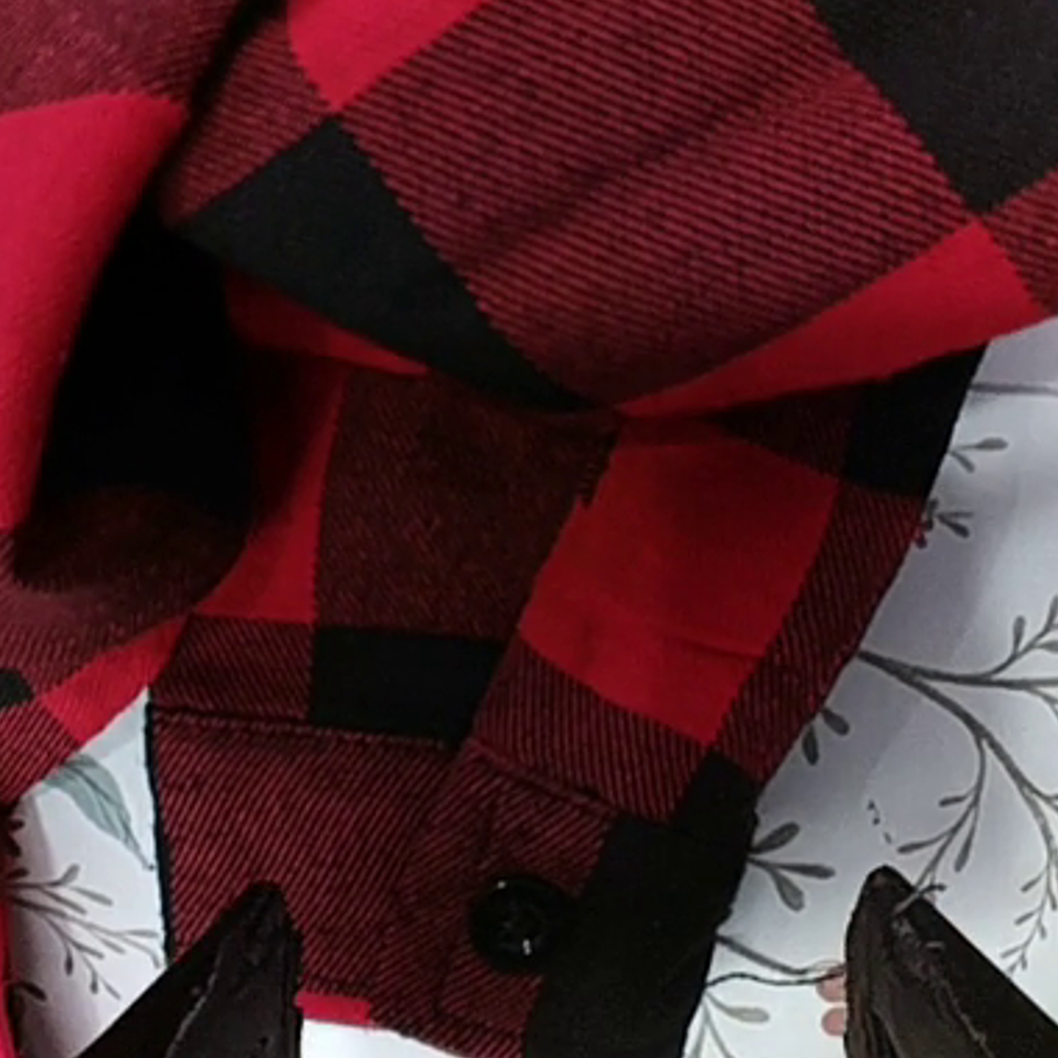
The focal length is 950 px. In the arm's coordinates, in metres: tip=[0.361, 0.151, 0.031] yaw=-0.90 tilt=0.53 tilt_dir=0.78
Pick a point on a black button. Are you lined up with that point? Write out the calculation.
Black button: pixel (519, 920)
Where the gripper would land: (575, 903)
Error right in the image ≈ -0.007 m
Error up in the image ≈ -0.002 m
Image right, in the arm's axes = (cos(yaw), sin(yaw)) = (cos(-0.90), sin(-0.90)) = (0.622, -0.783)
Image up, in the arm's axes = (-sin(yaw), cos(yaw)) = (0.783, 0.622)
Move = error right · image right + error up · image up = -0.007 · (0.622, -0.783) + (-0.002) · (0.783, 0.622) = (-0.006, 0.004) m
New position = tip + move = (0.361, 0.151) + (-0.006, 0.004) = (0.355, 0.155) m
Distance to move = √((-0.006)² + 0.004²) = 0.007 m
Lined up (within 0.02 m)? 0.007 < 0.02, so yes
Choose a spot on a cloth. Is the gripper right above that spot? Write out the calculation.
Cloth: pixel (366, 265)
Where the gripper would land: (575, 903)
Error right in the image ≈ -0.016 m
Error up in the image ≈ 0.068 m
Image right, in the arm's axes = (cos(yaw), sin(yaw)) = (cos(-0.90), sin(-0.90)) = (0.622, -0.783)
Image up, in the arm's axes = (-sin(yaw), cos(yaw)) = (0.783, 0.622)
Move = error right · image right + error up · image up = -0.016 · (0.622, -0.783) + 0.068 · (0.783, 0.622) = (0.043, 0.055) m
New position = tip + move = (0.361, 0.151) + (0.043, 0.055) = (0.404, 0.206) m
Distance to move = √(0.043² + 0.055²) = 0.070 m
Lined up (within 0.02 m)? 0.070 ≥ 0.02, so no
